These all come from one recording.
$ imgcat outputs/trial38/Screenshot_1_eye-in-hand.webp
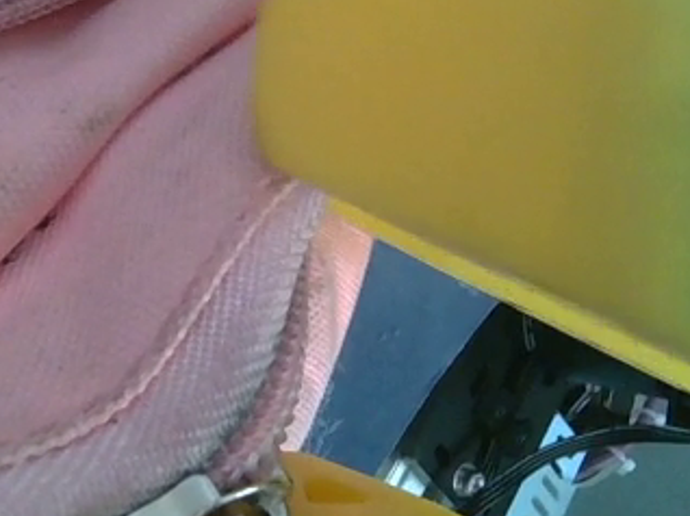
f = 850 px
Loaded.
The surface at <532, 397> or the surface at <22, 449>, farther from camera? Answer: The surface at <532, 397>.
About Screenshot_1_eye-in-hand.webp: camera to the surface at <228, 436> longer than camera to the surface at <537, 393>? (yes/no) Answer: No.
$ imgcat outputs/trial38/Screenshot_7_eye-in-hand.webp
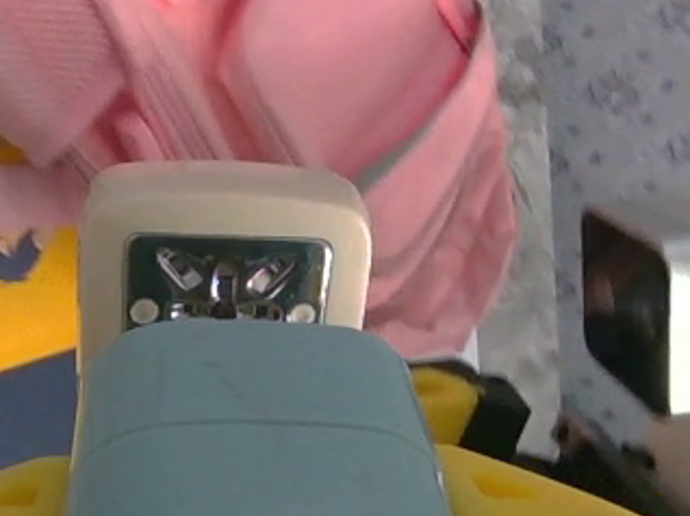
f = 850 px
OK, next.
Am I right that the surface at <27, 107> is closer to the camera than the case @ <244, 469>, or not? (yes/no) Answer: No.
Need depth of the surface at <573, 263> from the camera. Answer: About 0.821 meters.
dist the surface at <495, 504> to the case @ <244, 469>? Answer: About 0.025 meters.
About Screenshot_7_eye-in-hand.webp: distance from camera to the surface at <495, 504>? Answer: About 0.081 meters.
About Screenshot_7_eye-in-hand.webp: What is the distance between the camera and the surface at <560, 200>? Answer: About 0.826 meters.
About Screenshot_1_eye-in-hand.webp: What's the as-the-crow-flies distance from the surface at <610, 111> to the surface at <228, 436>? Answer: About 0.043 meters.
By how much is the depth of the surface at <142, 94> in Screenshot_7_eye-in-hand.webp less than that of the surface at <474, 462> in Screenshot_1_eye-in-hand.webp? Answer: 0.067 meters.
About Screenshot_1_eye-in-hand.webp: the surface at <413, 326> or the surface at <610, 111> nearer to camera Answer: The surface at <610, 111>.
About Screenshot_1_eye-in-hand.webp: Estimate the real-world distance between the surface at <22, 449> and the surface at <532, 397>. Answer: About 0.339 meters.
